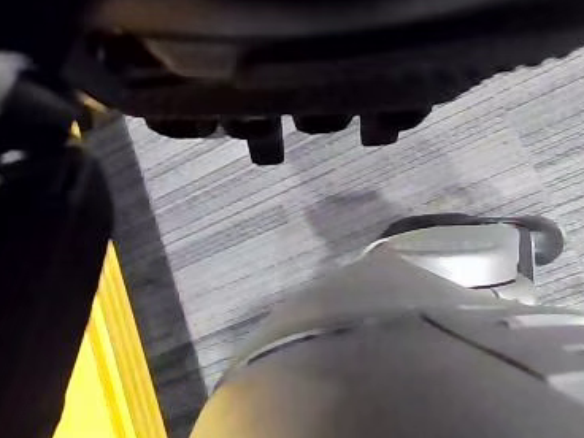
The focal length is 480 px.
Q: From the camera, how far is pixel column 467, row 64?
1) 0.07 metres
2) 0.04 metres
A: 1)
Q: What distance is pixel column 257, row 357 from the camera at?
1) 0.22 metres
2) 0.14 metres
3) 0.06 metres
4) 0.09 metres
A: 2)
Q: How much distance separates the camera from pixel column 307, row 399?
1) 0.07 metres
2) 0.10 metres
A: 2)
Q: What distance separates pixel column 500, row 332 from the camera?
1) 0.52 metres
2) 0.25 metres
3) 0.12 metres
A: 3)
